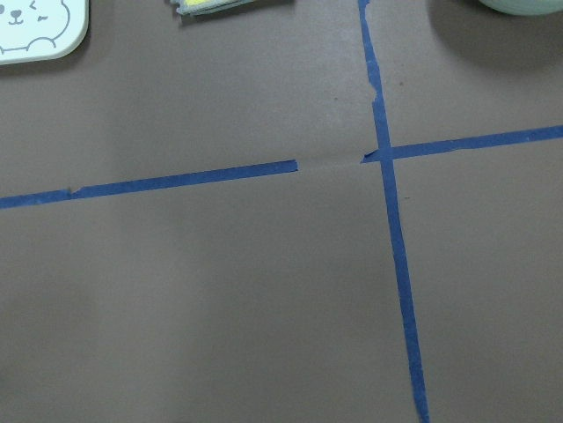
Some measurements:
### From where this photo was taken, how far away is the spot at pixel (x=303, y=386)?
Its depth is about 31 centimetres.

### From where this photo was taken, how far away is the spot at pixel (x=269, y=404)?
Its depth is about 31 centimetres.

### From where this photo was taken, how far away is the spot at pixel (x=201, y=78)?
Its depth is about 35 centimetres.

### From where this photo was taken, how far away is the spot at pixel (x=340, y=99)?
Its depth is about 34 centimetres.

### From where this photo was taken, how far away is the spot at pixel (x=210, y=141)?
Its depth is about 34 centimetres.

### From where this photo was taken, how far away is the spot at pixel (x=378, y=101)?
Its depth is about 33 centimetres.

